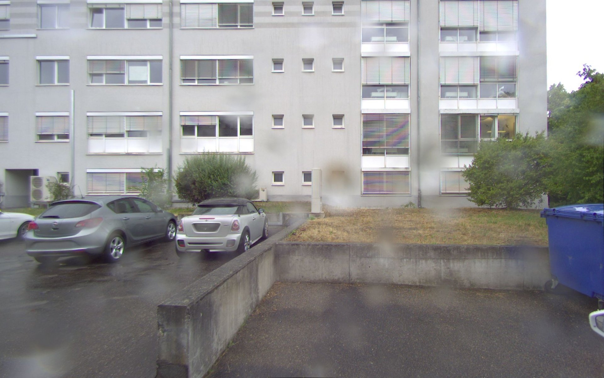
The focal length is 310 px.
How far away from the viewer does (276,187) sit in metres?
17.3

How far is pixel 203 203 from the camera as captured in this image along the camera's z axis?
23.3 feet

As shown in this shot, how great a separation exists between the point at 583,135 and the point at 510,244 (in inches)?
229

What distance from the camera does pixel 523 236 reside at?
5921mm

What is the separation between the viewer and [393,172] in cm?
1724

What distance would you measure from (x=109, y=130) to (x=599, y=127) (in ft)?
68.2

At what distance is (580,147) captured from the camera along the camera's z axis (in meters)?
8.18

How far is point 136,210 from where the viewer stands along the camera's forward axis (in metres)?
8.17

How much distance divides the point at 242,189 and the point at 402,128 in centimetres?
1100

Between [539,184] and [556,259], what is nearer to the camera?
[556,259]

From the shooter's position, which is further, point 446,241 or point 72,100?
point 72,100

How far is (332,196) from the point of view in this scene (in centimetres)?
1731

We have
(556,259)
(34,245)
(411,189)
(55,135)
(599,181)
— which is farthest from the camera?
(55,135)

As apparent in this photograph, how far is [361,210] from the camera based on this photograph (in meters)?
12.4

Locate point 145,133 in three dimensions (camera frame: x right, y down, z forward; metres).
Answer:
(-8.98, -3.14, 17.50)

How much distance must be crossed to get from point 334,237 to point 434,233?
6.95 feet

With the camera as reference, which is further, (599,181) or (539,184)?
(539,184)

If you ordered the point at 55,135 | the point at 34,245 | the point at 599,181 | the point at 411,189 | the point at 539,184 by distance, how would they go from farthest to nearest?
the point at 55,135, the point at 411,189, the point at 539,184, the point at 599,181, the point at 34,245

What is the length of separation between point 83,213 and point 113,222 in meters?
0.66

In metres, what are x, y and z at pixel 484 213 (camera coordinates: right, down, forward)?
(6.44, 0.76, 11.09)

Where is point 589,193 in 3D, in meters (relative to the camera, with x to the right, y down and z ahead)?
(7.54, 0.05, 8.18)

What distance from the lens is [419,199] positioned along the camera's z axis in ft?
56.8

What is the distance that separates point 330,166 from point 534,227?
11.0 meters
